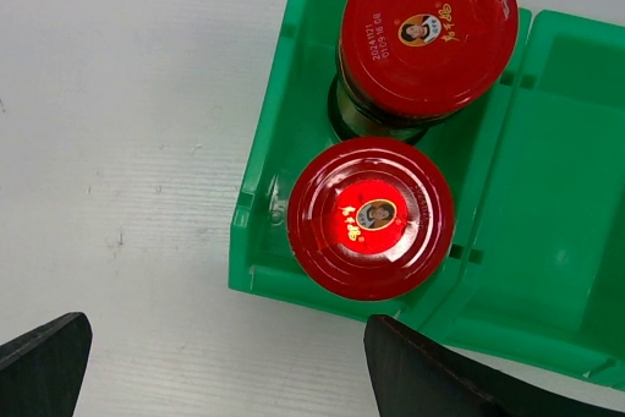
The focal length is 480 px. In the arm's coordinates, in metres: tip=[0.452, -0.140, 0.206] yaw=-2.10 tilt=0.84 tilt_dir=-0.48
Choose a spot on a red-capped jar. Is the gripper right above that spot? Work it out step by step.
Red-capped jar: at (427, 36)
Going straight down, the gripper lands at: (249, 286)
Offset right in the picture ≈ 0.073 m
Offset up in the picture ≈ 0.104 m
Picture right, in the arm's axes = (cos(yaw), sin(yaw)) = (cos(-2.10), sin(-2.10)) = (-0.505, -0.863)
Picture up, in the arm's axes = (-sin(yaw), cos(yaw)) = (0.863, -0.505)
Move = offset right * picture right + offset up * picture up = 0.073 * (-0.505, -0.863) + 0.104 * (0.863, -0.505) = (0.053, -0.116) m
New position = tip + move = (0.452, -0.140) + (0.053, -0.116) = (0.505, -0.256) m
Length of the move = sqrt(0.053^2 + (-0.116)^2) = 0.128 m
Lined up (within 0.02 m)? 0.128 >= 0.02, so no
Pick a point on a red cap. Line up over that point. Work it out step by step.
Red cap: at (369, 207)
Going straight down, the gripper lands at: (249, 286)
Offset right in the picture ≈ 0.053 m
Offset up in the picture ≈ 0.040 m
Picture right, in the arm's axes = (cos(yaw), sin(yaw)) = (cos(-2.10), sin(-2.10)) = (-0.505, -0.863)
Picture up, in the arm's axes = (-sin(yaw), cos(yaw)) = (0.863, -0.505)
Move = offset right * picture right + offset up * picture up = 0.053 * (-0.505, -0.863) + 0.040 * (0.863, -0.505) = (0.008, -0.066) m
New position = tip + move = (0.452, -0.140) + (0.008, -0.066) = (0.460, -0.206) m
Length of the move = sqrt(0.008^2 + (-0.066)^2) = 0.066 m
Lined up before the move (within 0.02 m)? 0.066 >= 0.02, so no
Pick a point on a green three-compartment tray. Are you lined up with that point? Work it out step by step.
Green three-compartment tray: at (536, 286)
Going straight down, the gripper lands at: (249, 286)
Offset right in the picture ≈ 0.187 m
Offset up in the picture ≈ -0.002 m
Picture right, in the arm's axes = (cos(yaw), sin(yaw)) = (cos(-2.10), sin(-2.10)) = (-0.505, -0.863)
Picture up, in the arm's axes = (-sin(yaw), cos(yaw)) = (0.863, -0.505)
Move = offset right * picture right + offset up * picture up = 0.187 * (-0.505, -0.863) + (-0.002) * (0.863, -0.505) = (-0.096, -0.160) m
New position = tip + move = (0.452, -0.140) + (-0.096, -0.160) = (0.356, -0.300) m
Length of the move = sqrt((-0.096)^2 + (-0.160)^2) = 0.187 m
Lined up (within 0.02 m)? 0.187 >= 0.02, so no
